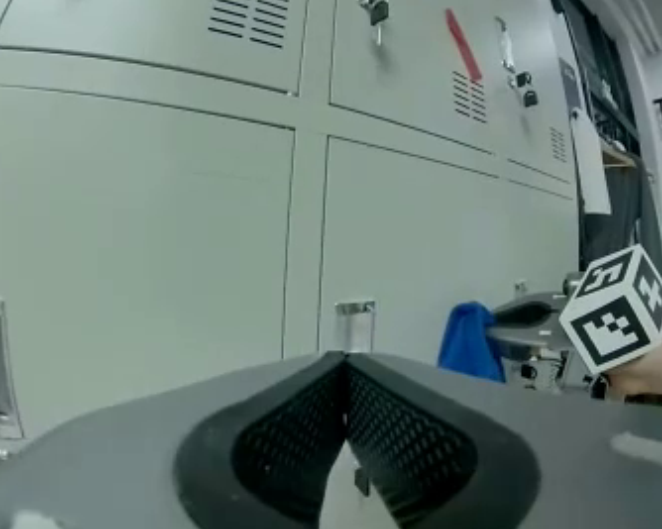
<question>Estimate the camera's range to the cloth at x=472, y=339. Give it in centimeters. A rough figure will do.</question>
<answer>Depth: 32 cm.</answer>
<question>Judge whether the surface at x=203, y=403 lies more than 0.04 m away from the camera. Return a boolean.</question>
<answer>True</answer>
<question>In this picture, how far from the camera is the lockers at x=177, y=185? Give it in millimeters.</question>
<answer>It's roughly 192 mm from the lens.</answer>
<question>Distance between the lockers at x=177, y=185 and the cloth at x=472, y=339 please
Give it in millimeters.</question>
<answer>329 mm or so.</answer>
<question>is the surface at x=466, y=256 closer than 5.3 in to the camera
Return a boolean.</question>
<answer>False</answer>
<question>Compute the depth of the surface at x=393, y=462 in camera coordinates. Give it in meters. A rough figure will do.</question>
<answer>About 0.09 m from the camera.</answer>
